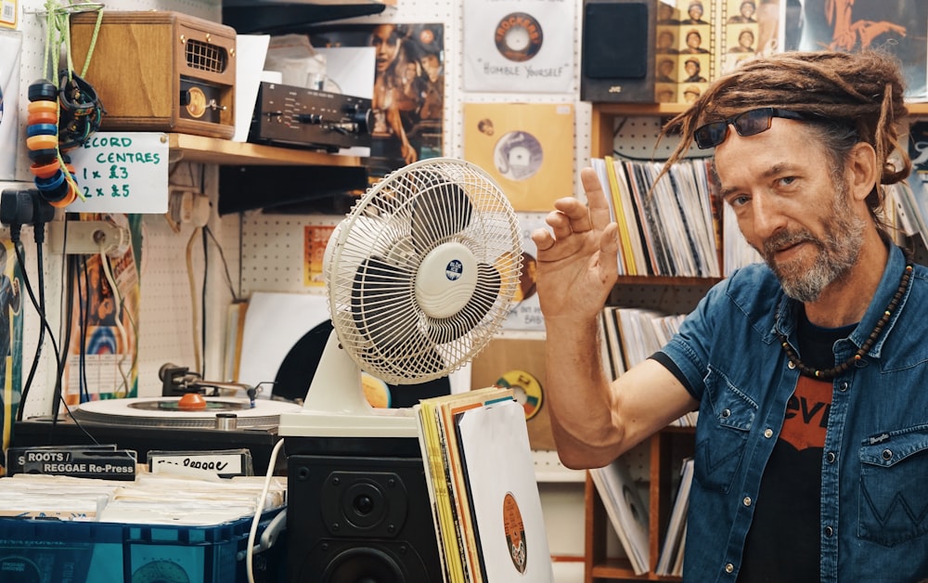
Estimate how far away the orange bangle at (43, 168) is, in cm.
171.8
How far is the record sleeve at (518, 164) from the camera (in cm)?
267.2
